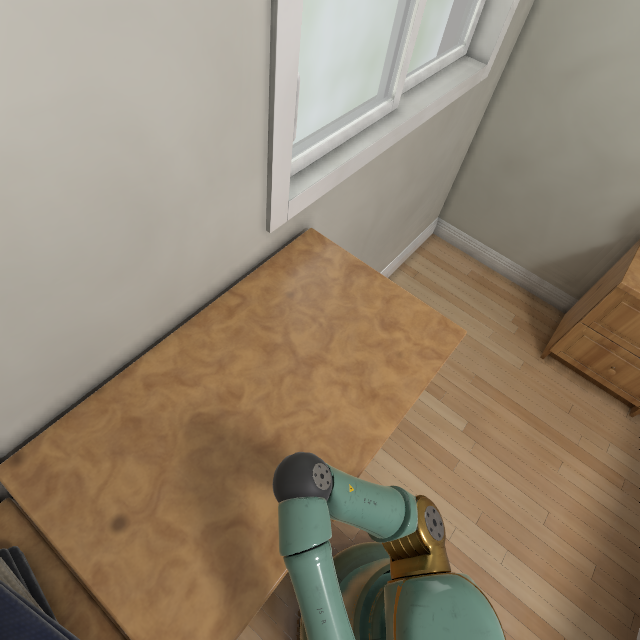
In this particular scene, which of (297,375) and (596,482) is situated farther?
(596,482)

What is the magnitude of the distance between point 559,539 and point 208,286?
5.250 feet

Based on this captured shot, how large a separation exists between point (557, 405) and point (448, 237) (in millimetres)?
1051

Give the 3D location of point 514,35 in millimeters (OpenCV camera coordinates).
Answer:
(739, -1081, 1655)

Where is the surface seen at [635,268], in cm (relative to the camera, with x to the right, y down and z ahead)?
(119.8, -19.6, 165.5)

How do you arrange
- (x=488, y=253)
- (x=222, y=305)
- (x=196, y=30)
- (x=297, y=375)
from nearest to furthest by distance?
(x=196, y=30) → (x=297, y=375) → (x=222, y=305) → (x=488, y=253)

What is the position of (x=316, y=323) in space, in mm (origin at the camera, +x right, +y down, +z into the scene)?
(-8, 8, 1007)

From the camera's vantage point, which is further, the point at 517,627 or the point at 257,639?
the point at 517,627

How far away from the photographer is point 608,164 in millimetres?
1766

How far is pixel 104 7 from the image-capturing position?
48.4 centimetres

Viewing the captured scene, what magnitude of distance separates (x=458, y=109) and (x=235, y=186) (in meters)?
1.18

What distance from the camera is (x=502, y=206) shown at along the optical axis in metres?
2.17

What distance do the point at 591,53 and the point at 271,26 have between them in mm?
1486

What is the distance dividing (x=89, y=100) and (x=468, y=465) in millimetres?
1736

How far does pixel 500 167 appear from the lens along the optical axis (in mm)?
2055

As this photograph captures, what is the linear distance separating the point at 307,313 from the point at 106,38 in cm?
64.0

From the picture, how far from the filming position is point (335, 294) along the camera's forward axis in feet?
3.49

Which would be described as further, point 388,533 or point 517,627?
point 517,627

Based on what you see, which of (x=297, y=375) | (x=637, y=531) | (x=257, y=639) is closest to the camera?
(x=297, y=375)

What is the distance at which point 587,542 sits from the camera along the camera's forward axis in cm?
164.3

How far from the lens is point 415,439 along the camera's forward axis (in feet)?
5.89

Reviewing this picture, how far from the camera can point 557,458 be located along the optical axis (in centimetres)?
182.2

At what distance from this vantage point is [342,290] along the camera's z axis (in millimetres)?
1073
